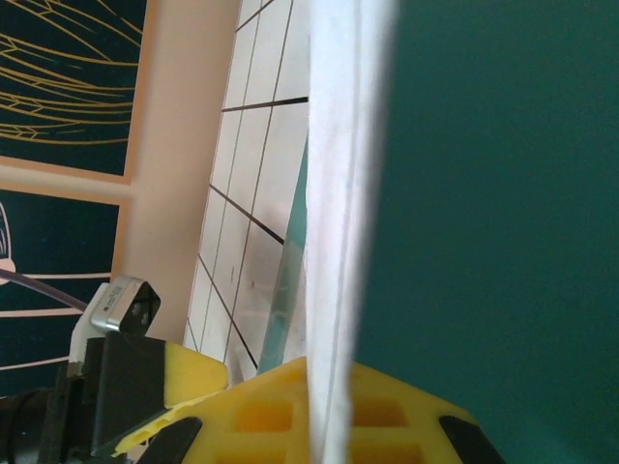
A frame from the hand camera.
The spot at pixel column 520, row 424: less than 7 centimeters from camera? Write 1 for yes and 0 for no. 0
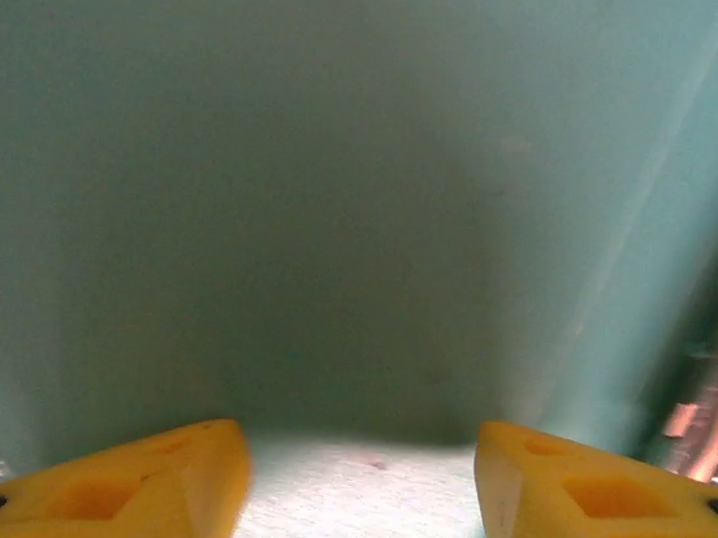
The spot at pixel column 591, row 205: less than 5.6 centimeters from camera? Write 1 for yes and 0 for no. 0
